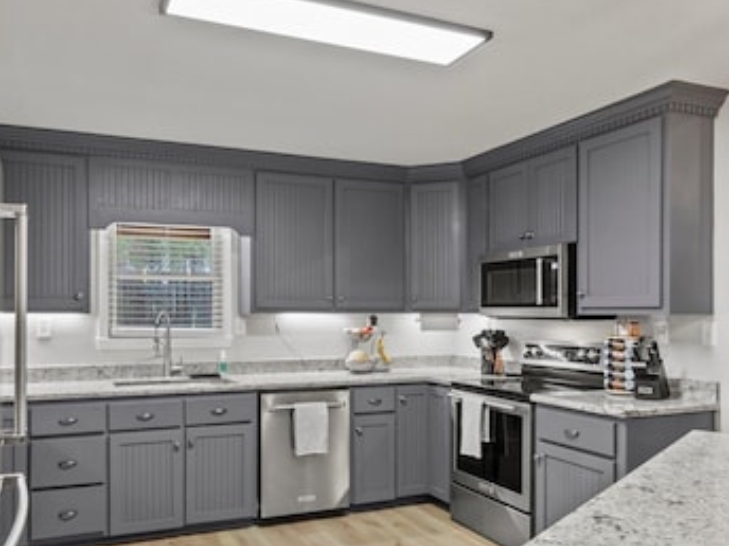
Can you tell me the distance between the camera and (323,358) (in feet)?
15.6

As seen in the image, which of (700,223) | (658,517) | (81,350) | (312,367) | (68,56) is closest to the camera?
(658,517)

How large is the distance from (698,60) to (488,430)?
219cm

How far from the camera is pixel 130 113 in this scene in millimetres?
3438

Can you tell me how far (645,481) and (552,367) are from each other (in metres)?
2.81

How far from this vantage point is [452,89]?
3.20m

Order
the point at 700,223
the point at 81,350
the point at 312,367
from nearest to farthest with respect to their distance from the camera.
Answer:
the point at 700,223
the point at 81,350
the point at 312,367

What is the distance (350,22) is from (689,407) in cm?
241

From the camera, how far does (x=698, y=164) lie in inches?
132

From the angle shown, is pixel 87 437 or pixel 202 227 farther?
pixel 202 227

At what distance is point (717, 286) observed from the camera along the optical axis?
3.35 meters

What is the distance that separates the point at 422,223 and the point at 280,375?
1.59 meters

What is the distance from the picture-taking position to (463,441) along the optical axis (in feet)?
13.0

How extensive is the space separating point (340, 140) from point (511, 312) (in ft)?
5.24

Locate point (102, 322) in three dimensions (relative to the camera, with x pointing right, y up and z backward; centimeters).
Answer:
(-174, -33, -397)

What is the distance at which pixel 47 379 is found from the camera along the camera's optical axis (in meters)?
3.84

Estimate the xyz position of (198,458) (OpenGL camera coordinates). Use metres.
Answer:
(-1.02, -1.14, -3.68)

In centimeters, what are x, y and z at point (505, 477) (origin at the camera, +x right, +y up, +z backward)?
(81, -120, -364)

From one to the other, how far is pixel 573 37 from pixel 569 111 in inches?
41.6

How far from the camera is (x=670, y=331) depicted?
11.7 ft

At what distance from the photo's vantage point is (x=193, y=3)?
2.18 meters

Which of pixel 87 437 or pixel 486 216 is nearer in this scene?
pixel 87 437
